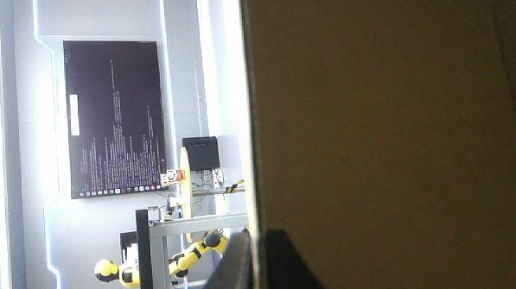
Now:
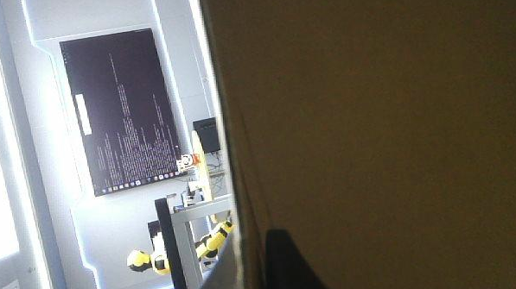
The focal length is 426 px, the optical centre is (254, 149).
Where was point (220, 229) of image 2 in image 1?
[195, 249]
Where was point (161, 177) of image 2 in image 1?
[141, 188]
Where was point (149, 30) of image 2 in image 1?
[154, 43]
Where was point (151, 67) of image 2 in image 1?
[150, 79]
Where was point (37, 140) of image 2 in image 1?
[23, 133]
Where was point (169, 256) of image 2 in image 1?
[141, 269]
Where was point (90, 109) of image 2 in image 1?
[82, 111]
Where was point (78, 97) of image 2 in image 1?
[72, 97]
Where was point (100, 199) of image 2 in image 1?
[76, 202]
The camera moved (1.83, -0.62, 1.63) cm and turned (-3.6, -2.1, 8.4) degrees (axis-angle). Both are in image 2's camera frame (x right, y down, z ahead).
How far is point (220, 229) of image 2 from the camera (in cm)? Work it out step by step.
Match in image 1: (195, 249)
Lens distortion: small
Without the rotation = (195, 249) rotated by (3.6, 2.1, -8.4) degrees = (224, 227)
Shift in x = 224 - 220 = 4 px, too small to triangulate
Depth by eye ≈ 222.8 cm
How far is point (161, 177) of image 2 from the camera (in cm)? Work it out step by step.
Match in image 1: (141, 188)
Lens distortion: small
Without the rotation = (141, 188) rotated by (3.6, 2.1, -8.4) degrees = (163, 176)
Shift in x = 163 - 161 = 2 px, too small to triangulate
Depth by eye ≈ 334.2 cm
